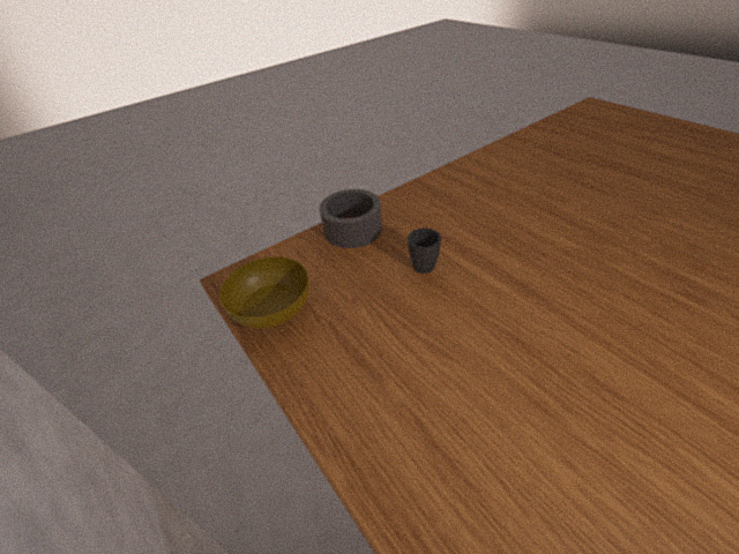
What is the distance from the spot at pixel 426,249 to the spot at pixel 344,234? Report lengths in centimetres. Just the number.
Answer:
14.1
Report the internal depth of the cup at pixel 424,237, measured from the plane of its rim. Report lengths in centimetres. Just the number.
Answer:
4.6
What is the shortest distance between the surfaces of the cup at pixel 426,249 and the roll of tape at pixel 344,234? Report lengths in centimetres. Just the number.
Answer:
7.6
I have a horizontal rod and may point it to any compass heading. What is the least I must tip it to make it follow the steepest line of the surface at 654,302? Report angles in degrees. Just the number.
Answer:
0
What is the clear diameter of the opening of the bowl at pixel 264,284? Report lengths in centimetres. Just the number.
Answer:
11.2
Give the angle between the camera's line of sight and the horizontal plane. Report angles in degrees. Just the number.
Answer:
42
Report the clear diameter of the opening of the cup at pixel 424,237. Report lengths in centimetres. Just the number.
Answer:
4.0
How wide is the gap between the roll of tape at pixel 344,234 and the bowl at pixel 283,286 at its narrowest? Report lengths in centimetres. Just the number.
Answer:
9.3
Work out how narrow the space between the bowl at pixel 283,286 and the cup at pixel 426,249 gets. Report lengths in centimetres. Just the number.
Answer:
14.1
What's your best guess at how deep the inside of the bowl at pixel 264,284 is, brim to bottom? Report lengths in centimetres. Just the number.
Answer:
3.7
